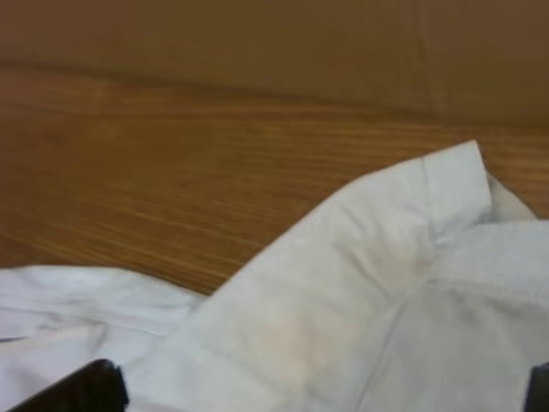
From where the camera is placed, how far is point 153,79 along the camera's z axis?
0.433 metres

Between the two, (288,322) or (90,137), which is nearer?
(288,322)

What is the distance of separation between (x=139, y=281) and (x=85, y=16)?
23.9cm

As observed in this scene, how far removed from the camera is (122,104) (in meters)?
0.428

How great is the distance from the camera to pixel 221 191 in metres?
0.323

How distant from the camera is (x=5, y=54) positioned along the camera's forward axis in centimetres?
54.2

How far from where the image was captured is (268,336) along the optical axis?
227 mm

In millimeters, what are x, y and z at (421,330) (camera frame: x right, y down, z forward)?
(61, 51, 202)

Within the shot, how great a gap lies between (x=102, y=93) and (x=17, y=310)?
0.213 metres

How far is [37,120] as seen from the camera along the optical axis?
1.498 ft

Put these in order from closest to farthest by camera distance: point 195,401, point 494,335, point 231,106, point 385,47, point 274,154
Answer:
point 494,335
point 195,401
point 385,47
point 274,154
point 231,106

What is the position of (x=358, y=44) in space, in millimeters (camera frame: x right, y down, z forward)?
(49, -94, 289)

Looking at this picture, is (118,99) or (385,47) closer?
(385,47)

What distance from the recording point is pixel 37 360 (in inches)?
10.88

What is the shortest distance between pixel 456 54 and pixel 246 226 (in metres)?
0.151

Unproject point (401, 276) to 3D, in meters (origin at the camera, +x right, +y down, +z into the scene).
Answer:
(0.057, 0.031, 0.219)

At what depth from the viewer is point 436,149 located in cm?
28.4

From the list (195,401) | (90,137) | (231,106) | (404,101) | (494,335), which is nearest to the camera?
(494,335)

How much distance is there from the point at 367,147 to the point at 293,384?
15.2 centimetres

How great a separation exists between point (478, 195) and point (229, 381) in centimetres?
14.3

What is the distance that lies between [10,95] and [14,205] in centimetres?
16.9

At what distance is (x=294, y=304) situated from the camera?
22.6cm
